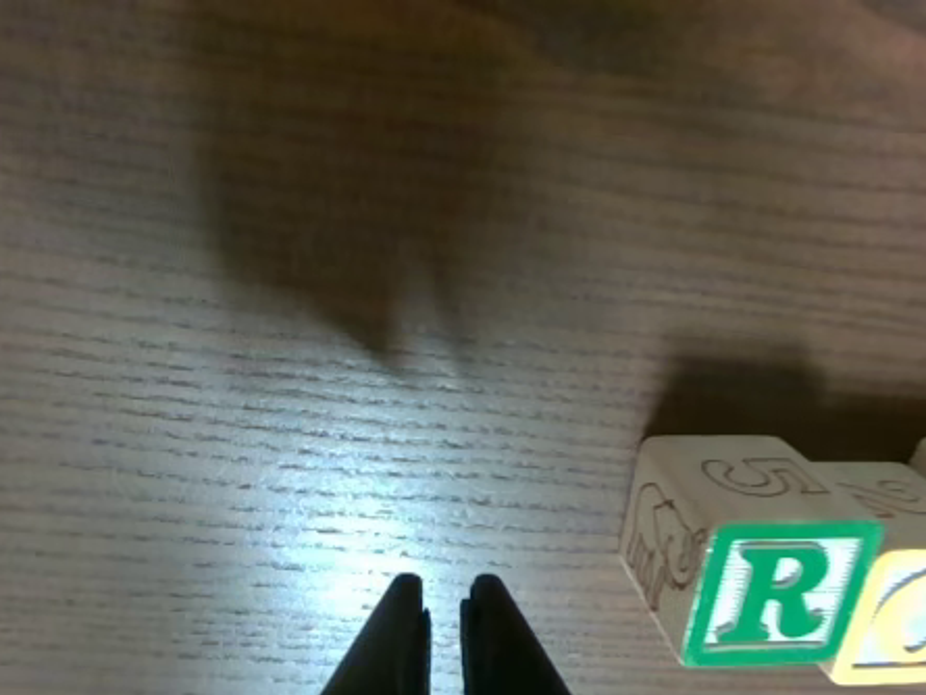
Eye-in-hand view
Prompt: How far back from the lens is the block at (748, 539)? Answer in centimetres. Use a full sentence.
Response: The distance between the lens and the block at (748, 539) is 10.7 cm.

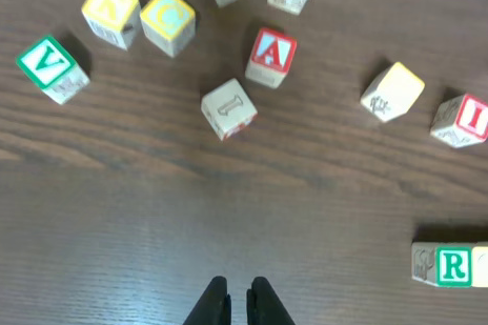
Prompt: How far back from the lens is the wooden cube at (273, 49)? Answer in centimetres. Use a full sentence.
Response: The distance between the lens and the wooden cube at (273, 49) is 25.2 cm.

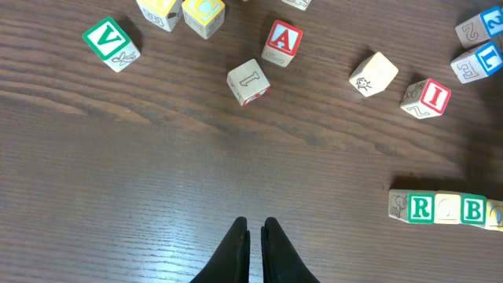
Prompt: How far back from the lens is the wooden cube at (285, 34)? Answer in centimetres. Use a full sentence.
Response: The distance between the lens and the wooden cube at (285, 34) is 24.4 cm.

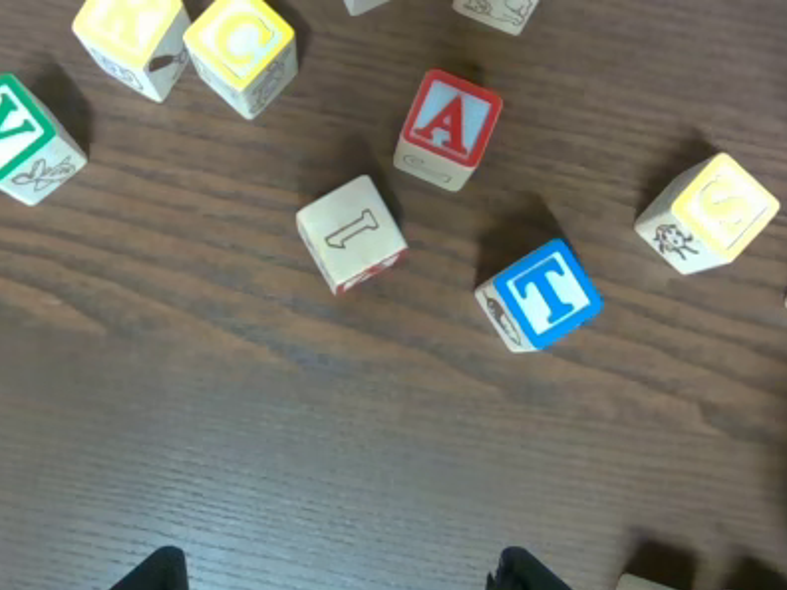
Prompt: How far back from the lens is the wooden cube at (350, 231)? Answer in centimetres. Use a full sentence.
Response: The distance between the lens and the wooden cube at (350, 231) is 22.7 cm.

